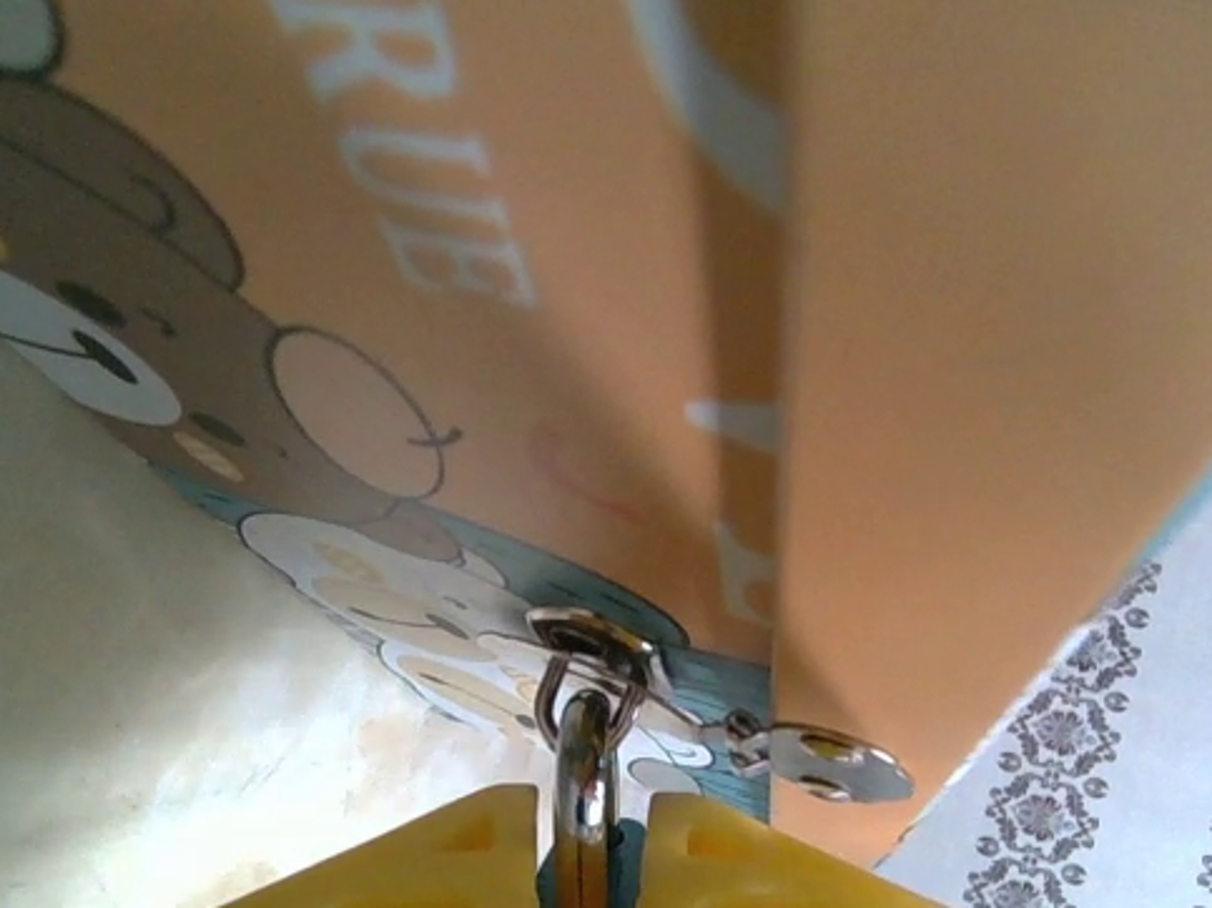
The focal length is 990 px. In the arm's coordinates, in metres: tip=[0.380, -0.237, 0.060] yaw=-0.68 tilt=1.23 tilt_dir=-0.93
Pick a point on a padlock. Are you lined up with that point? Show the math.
Padlock: at (583, 758)
Spot straight below the gripper: (199, 710)
Gap right in the picture ≈ -0.001 m
Gap up in the picture ≈ 0.014 m (as if seen from straight overhead; perspective puts the point's pixel below the landing spot)
Picture right, in the arm's axes = (cos(yaw), sin(yaw)) = (cos(-0.68), sin(-0.68)) = (0.778, -0.629)
Picture up, in the arm's axes = (-sin(yaw), cos(yaw)) = (0.629, 0.778)
Move = gap right × picture right + gap up × picture up = -0.001 × (0.778, -0.629) + 0.014 × (0.629, 0.778) = (0.008, 0.012) m
Goal = tip + move = (0.380, -0.237) + (0.008, 0.012) = (0.388, -0.225) m
Distance to move = √(0.008² + 0.012²) = 0.014 m
Lined up (within 0.02 m)? 0.014 < 0.02, so yes
